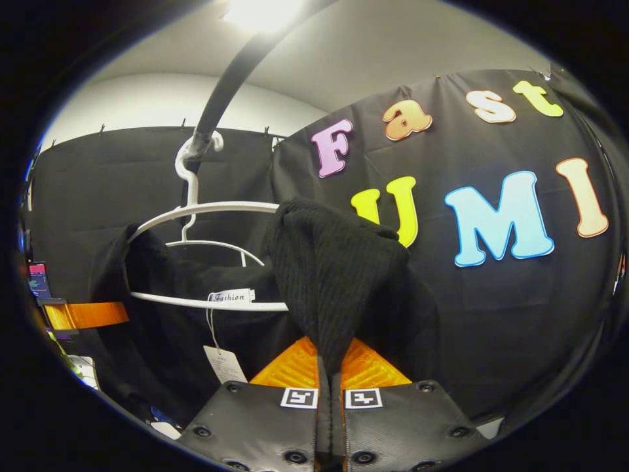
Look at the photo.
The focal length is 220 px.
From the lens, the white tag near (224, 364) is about 16.3cm away.
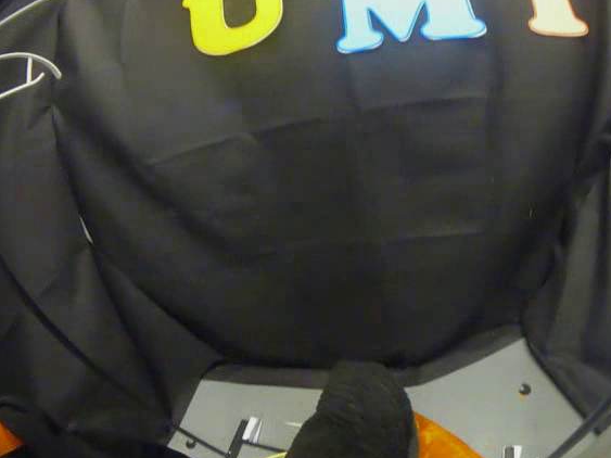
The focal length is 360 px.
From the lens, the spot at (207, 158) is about 88.6cm away.
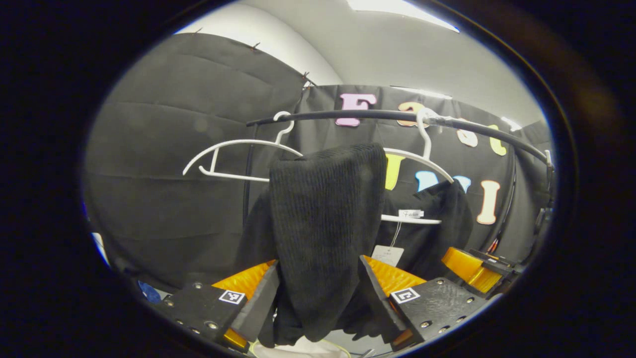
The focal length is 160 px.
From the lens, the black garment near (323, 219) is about 13.8cm away.
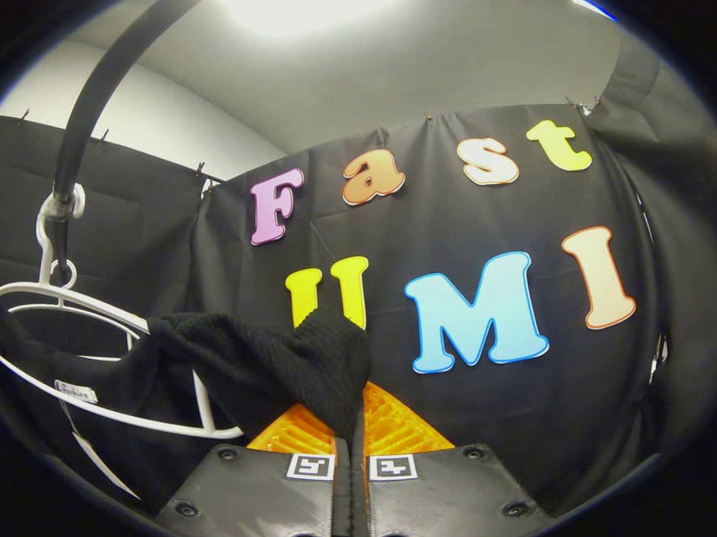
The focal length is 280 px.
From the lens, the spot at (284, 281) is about 91.3cm away.
